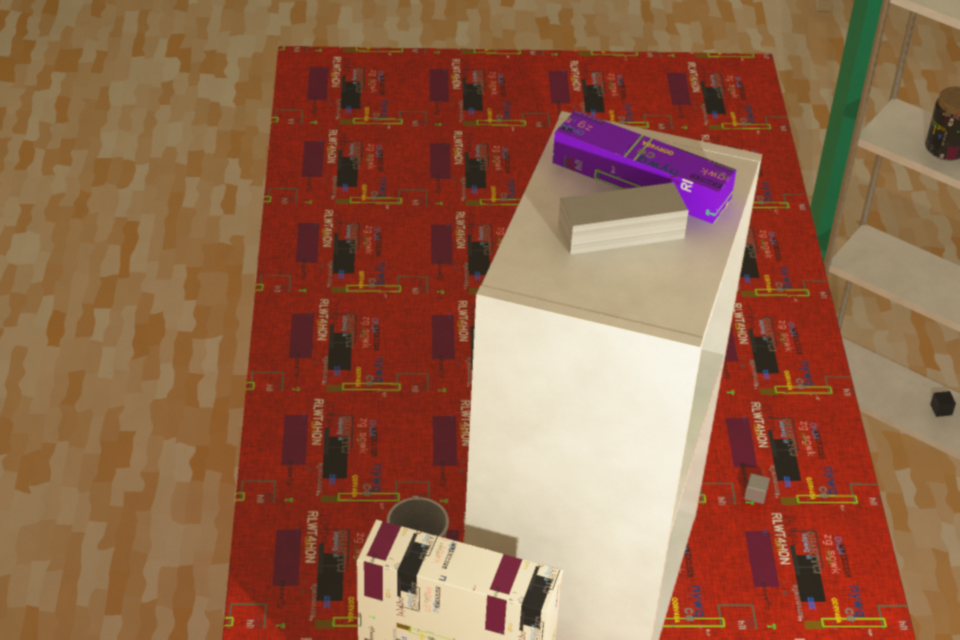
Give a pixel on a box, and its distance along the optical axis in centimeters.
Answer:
[642, 163], 176.7 centimeters

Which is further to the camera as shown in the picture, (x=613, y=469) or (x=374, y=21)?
(x=374, y=21)

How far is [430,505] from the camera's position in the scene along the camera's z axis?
2.122 m

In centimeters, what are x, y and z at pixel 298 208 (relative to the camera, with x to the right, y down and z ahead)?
(-26.3, -16.2, 262.9)

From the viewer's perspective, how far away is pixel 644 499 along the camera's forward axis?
1797mm

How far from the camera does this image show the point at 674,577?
214.6 centimetres

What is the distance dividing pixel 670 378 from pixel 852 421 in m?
0.753

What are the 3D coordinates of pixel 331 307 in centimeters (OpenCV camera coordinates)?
(-20.3, -1.7, 248.0)

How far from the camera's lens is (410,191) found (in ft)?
8.749

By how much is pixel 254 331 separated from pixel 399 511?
17.16 inches

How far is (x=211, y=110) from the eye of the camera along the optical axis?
429.3cm

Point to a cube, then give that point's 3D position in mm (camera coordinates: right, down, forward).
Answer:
(757,488), at (342, 208, 2237)

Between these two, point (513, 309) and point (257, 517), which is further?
point (257, 517)

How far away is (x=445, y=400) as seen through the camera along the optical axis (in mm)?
2360

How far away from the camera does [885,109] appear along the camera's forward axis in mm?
3339

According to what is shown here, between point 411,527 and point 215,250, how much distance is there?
1896mm

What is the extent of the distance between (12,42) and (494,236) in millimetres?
2270

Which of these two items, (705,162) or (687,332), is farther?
(705,162)

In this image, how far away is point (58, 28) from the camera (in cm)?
451.2
